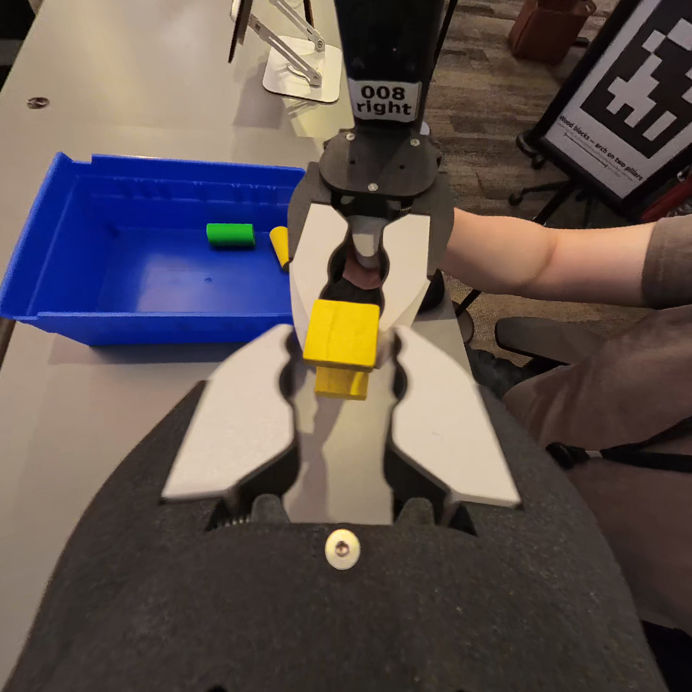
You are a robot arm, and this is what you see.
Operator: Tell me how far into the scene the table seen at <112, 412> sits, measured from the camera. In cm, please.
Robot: 33.1 centimetres.
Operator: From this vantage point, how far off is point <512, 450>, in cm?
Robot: The camera is 7.2 centimetres from point <512, 450>.
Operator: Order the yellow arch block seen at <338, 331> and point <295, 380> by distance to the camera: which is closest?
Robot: I'd say the yellow arch block seen at <338, 331>.
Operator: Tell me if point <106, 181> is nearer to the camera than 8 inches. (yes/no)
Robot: No
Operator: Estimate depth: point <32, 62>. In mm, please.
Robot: Approximately 566 millimetres.
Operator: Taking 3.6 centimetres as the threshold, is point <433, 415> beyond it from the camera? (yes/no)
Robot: Yes
